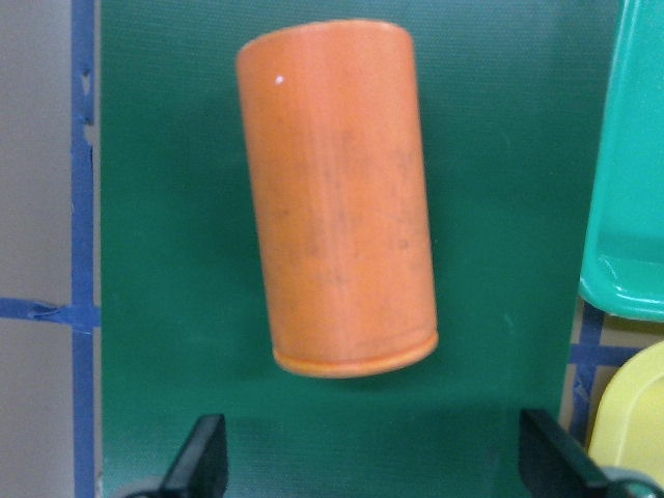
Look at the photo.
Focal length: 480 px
Tell me which way, left or right, the TCP should go for the orange cylinder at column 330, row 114.
Left.
To line the tool tip up with the orange cylinder, do you move up or down in the image?
Up.
